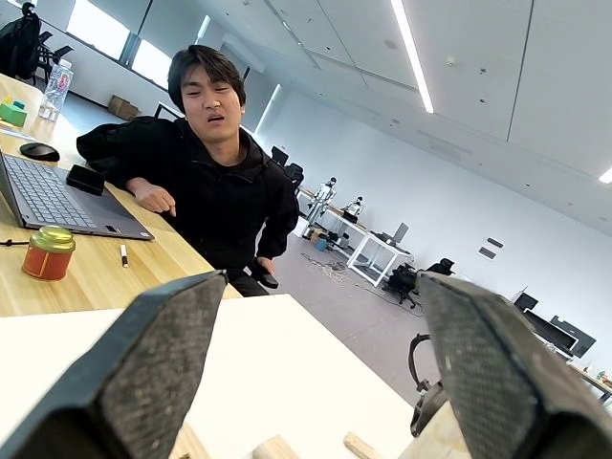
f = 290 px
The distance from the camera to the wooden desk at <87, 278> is 48.5 centimeters.
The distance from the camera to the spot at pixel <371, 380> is 66.4 centimeters.
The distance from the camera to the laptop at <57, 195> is 63.3 centimeters.
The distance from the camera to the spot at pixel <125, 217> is 72.1 centimeters.
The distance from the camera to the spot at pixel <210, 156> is 89.5 centimeters.
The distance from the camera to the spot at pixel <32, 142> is 81.9 centimeters.
